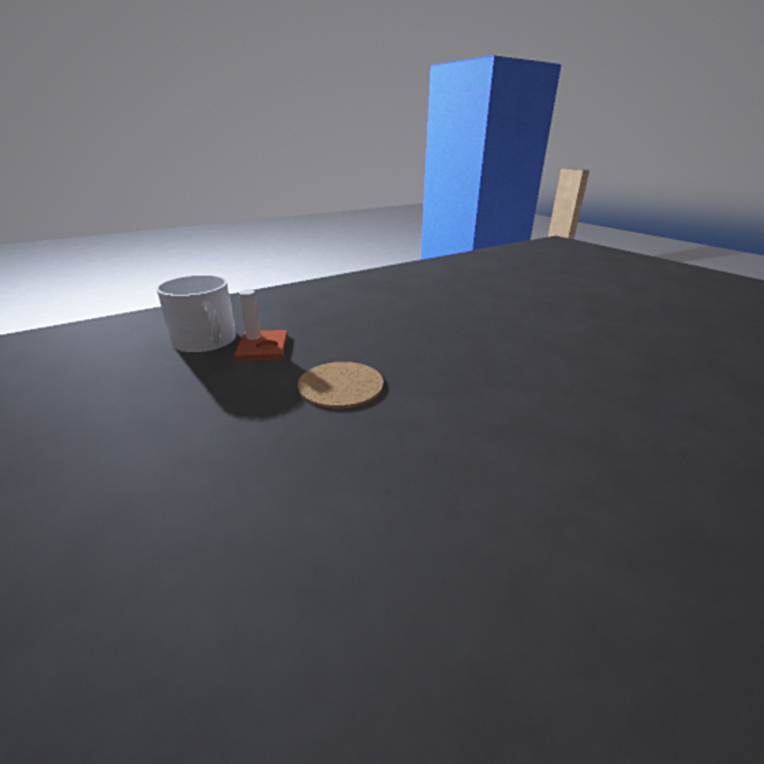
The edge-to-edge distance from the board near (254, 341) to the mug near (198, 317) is 0.013 metres.
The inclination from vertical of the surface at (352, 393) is 90°.
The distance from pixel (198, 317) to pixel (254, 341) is 0.073 metres.
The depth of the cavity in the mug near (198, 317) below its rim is 0.072 metres.
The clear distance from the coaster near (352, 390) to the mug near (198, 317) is 0.122 metres.
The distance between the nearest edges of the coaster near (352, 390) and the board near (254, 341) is 0.052 metres.
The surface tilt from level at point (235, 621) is 0°.
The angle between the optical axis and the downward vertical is 60°.
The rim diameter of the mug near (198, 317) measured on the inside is 0.079 metres.
